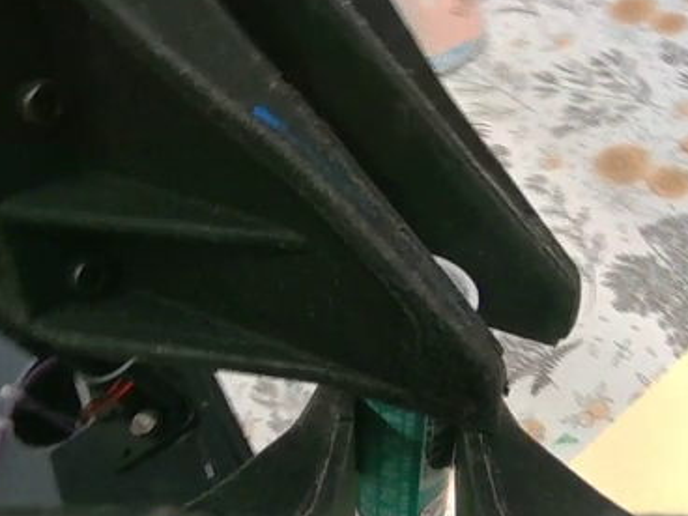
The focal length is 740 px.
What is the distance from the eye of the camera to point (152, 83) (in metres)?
0.103

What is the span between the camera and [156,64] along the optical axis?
92 millimetres

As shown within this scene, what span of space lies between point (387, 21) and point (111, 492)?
48.5 cm

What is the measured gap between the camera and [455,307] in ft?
0.331

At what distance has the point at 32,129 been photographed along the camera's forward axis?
0.371ft

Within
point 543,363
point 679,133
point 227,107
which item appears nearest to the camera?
point 227,107

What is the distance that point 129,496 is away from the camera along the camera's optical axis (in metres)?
0.516

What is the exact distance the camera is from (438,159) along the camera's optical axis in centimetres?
11.0

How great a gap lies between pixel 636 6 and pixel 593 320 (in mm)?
321

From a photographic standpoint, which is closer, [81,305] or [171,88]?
[171,88]

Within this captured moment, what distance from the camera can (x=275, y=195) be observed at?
0.102 metres

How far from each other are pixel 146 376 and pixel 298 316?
48.6 cm

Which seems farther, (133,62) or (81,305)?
(81,305)

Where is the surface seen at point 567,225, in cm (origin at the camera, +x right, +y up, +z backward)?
(16.1, 2.4, -51.7)

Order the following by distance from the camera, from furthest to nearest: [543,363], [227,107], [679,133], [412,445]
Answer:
1. [679,133]
2. [543,363]
3. [412,445]
4. [227,107]

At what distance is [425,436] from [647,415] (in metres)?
0.347

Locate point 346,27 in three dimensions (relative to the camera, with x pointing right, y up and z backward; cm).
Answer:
(0.1, 3.4, -10.9)

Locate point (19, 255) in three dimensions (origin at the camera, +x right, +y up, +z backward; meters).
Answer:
(-0.049, 0.000, -0.117)

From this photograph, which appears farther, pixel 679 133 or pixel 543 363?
pixel 679 133

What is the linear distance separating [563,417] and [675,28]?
14.15 inches

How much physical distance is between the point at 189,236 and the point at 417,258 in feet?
0.108

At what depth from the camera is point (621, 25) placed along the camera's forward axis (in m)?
0.620

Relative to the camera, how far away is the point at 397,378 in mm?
105
